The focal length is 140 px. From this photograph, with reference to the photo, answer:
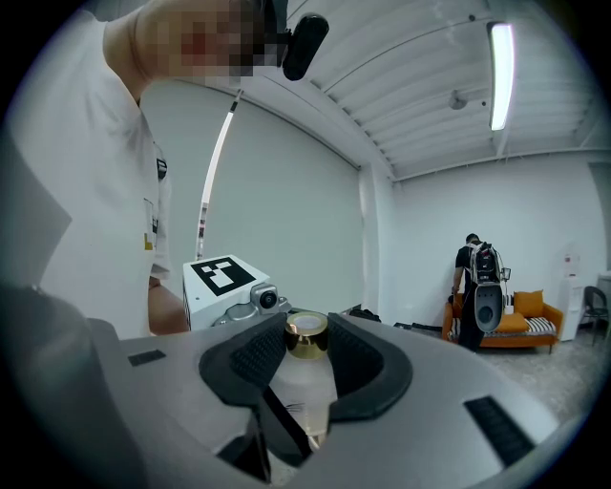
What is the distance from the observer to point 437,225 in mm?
1926

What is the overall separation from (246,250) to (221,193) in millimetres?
393

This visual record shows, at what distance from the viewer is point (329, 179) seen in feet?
4.844

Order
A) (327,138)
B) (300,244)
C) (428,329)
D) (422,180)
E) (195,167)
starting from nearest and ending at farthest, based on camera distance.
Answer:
1. (195,167)
2. (300,244)
3. (327,138)
4. (428,329)
5. (422,180)

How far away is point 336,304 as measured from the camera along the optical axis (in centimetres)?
142.9

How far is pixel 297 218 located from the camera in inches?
45.68

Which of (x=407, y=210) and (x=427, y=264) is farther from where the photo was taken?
(x=407, y=210)

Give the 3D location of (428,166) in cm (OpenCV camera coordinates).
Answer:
(205.3, -135.0, 187.4)

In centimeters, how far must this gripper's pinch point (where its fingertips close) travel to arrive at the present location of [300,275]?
105.7

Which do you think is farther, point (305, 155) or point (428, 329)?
point (428, 329)

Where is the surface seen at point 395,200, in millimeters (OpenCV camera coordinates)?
(1652, -855, 2434)

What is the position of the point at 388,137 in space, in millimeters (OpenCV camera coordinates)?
(1114, -1520, 1594)

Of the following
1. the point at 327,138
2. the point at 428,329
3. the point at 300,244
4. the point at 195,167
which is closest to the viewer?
the point at 195,167

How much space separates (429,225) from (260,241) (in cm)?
263.3

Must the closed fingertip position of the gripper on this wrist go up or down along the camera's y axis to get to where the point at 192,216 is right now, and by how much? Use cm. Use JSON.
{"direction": "up", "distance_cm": 21.2}

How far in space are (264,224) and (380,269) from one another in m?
1.496

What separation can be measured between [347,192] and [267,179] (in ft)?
3.422

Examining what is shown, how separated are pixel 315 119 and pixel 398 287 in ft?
9.205

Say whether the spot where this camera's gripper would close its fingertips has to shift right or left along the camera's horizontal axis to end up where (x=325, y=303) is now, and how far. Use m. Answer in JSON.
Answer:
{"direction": "right", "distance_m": 0.163}

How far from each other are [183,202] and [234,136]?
59.9cm

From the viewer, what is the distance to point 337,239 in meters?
1.489

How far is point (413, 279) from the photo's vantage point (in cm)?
215.2

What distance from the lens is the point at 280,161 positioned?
42.14 inches

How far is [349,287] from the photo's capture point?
159.6 cm

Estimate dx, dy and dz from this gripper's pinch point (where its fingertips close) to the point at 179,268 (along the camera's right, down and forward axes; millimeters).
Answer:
(-678, 73, 498)

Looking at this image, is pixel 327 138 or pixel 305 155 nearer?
pixel 305 155

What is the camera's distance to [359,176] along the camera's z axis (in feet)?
6.328
